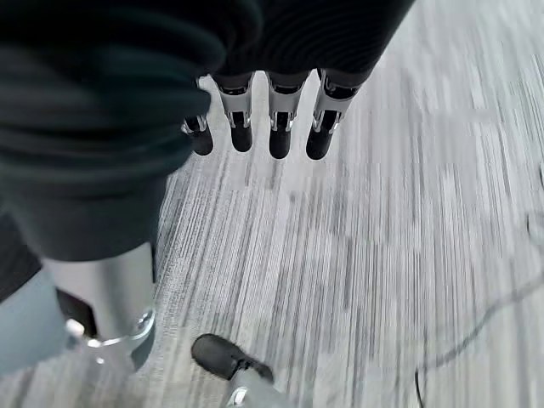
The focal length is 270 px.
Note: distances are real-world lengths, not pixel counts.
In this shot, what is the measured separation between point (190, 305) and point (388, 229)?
1.765 feet

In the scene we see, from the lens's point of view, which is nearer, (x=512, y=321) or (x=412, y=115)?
(x=512, y=321)

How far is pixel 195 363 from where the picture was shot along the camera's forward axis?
546mm

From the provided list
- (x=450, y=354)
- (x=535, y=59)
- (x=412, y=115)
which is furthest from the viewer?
(x=535, y=59)

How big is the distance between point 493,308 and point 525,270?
174 millimetres

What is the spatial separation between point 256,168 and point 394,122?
48.0cm

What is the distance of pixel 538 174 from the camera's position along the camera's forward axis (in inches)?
34.46

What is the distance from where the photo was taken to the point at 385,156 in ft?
2.584

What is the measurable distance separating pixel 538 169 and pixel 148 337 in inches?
50.13

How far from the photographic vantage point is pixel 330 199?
713 millimetres

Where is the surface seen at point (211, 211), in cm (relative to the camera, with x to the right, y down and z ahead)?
(-11.4, -1.1, 64.2)

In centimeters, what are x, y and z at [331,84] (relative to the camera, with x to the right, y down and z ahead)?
(3.3, -5.8, 11.9)

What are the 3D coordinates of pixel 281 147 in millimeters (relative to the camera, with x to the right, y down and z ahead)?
(18, -53, 208)

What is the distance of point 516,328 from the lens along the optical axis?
69.8 centimetres

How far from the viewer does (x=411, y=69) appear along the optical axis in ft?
3.013

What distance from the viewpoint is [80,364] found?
516 mm

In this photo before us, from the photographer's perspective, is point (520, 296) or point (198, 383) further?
point (520, 296)

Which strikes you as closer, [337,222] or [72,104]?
[72,104]

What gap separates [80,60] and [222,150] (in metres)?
0.678

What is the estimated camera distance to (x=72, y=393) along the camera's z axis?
501mm

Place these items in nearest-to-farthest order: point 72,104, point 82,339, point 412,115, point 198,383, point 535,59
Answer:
point 72,104
point 82,339
point 198,383
point 412,115
point 535,59

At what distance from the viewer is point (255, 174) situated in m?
0.693

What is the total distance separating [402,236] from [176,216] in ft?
1.932
